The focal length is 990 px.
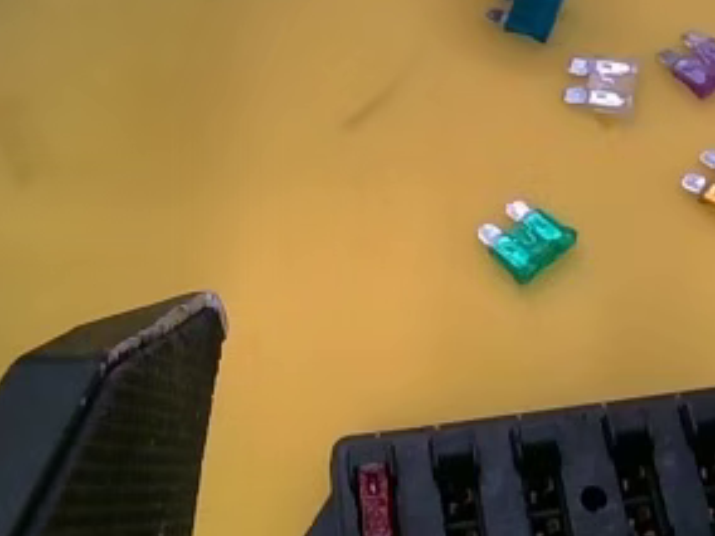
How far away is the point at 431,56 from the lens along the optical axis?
264mm

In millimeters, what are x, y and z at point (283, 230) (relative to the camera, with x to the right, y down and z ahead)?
(-18, -9, 238)

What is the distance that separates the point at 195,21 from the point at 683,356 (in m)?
0.158

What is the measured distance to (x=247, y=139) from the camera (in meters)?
0.253

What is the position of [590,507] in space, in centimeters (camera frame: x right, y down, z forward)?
(4.3, 4.5, 18.1)

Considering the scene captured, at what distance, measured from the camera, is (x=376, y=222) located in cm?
23.8

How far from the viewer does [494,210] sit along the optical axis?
0.239 meters

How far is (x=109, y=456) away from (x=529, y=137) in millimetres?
192

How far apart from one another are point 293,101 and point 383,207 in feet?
0.134

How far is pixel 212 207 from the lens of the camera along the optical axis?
0.243 meters

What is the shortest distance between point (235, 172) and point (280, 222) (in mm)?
19

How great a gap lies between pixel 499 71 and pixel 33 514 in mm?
215

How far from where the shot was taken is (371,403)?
8.38 inches

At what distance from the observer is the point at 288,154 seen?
9.83 inches

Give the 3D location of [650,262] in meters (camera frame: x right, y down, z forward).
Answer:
(0.069, -0.001, 0.229)

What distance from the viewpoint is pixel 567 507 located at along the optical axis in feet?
0.577

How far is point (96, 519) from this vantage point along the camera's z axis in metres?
0.072
